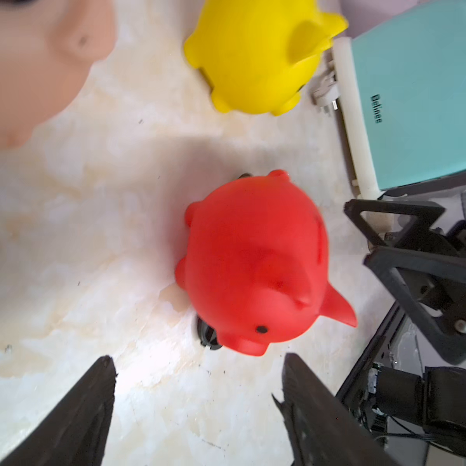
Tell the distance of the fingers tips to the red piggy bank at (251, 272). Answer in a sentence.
From the fingertips, the distance to the red piggy bank at (251, 272) comes to 6.7 cm.
